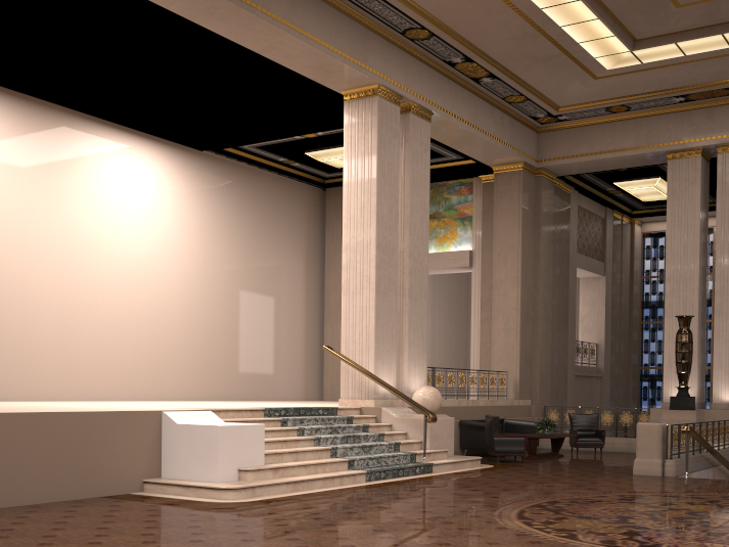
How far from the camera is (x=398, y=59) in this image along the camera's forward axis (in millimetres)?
16075

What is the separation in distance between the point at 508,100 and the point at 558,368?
6559 millimetres

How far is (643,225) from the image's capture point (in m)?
26.8

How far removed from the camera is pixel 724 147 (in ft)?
60.9

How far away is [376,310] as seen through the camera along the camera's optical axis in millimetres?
15259

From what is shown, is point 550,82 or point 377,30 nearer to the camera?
point 377,30

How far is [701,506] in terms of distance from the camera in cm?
969

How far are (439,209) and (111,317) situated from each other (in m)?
8.47

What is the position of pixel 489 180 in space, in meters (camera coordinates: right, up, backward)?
(2.94, 2.16, -21.59)

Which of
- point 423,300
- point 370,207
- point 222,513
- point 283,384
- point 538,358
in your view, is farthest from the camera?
point 283,384

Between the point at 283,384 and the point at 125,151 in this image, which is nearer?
the point at 125,151

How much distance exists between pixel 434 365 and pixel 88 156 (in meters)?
13.4

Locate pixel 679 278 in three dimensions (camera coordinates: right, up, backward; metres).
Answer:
(6.58, -0.09, -18.74)

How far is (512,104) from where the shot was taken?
63.3 ft

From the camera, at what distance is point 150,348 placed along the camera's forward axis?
60.8 ft

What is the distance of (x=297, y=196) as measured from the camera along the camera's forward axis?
22.8m

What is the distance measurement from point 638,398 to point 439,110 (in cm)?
1303

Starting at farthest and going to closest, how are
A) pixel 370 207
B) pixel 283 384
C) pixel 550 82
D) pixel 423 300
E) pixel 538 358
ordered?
1. pixel 283 384
2. pixel 538 358
3. pixel 550 82
4. pixel 423 300
5. pixel 370 207

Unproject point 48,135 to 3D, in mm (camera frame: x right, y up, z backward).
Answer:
(-5659, 2424, -17030)

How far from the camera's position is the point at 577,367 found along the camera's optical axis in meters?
23.1

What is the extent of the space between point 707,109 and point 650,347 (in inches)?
368

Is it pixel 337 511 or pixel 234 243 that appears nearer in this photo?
pixel 337 511

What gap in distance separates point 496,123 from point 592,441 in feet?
22.4
